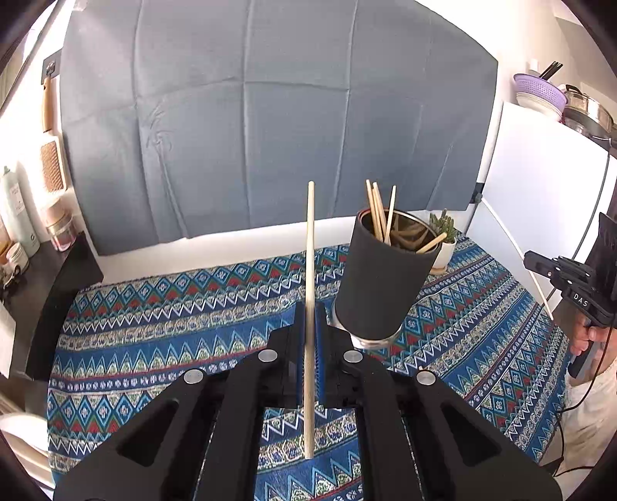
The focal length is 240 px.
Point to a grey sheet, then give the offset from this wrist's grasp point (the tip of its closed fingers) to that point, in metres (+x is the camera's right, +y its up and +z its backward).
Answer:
[269, 116], offset (-0.069, 0.281, -0.251)

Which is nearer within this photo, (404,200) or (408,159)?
(408,159)

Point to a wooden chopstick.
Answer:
(311, 247)

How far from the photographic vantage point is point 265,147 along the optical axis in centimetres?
41.6

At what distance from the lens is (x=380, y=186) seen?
22.25 inches

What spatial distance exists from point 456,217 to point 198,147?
0.87 metres

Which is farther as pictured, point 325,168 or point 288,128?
point 325,168

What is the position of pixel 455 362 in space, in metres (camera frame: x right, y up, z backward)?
(0.227, -0.171, -0.283)

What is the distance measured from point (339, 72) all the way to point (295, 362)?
1.600ft

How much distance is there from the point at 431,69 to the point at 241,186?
546 millimetres

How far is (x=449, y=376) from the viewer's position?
0.869ft

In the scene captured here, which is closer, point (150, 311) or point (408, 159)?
point (150, 311)

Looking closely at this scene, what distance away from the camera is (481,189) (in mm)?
736

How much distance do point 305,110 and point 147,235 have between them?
412 millimetres

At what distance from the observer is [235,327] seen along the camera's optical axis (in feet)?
1.04

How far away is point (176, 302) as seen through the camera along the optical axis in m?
0.33

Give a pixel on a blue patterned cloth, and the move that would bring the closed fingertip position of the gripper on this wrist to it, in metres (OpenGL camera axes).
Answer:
(173,328), offset (-0.198, -0.079, -0.168)

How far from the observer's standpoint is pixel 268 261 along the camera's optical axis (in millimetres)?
436

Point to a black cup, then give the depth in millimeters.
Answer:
(380, 283), 251 millimeters

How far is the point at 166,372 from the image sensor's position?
0.785 ft

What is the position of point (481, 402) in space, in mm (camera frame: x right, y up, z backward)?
(251, -219, -221)
